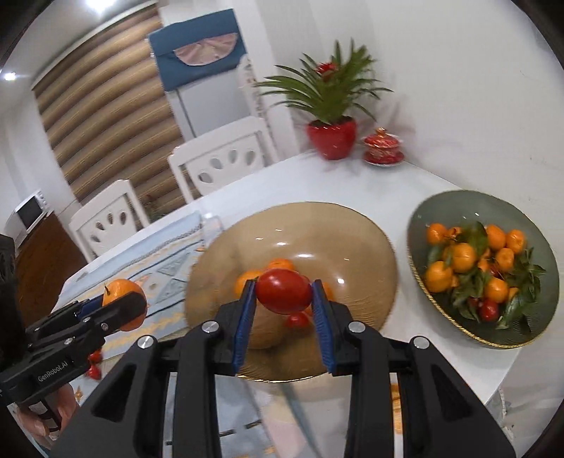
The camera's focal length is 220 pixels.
Query: Grasp planning: width of the red tomato near [284, 291]? Answer in centimeters. Roughly is fine.
Result: 3
Query: Length of the straight line joining the green bowl near [441, 208] and the red tomato near [284, 291]? Answer in centimeters. Roughly is fine.
Result: 31
Query: Figure out whether the red tomato near [284, 291] or the bench near [317, 183] is nearer the camera.
Result: red tomato
